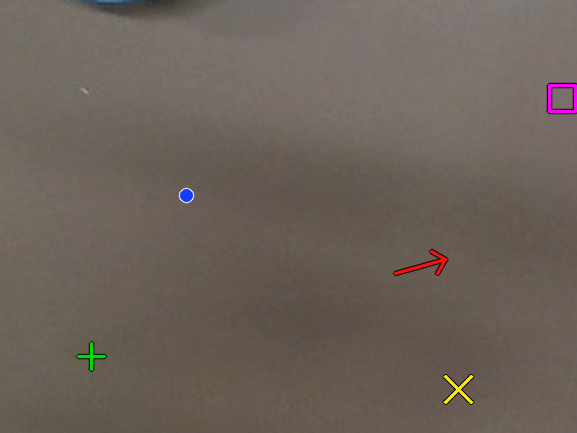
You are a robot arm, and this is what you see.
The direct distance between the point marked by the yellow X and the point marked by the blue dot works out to 20.9 centimetres.
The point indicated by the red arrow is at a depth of 51.9 centimetres.
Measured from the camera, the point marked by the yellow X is 54.0 centimetres away.
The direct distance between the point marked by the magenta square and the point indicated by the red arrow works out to 12.0 centimetres.
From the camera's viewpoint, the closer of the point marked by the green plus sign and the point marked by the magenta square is the point marked by the magenta square.
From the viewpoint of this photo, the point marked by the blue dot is 52.9 centimetres away.
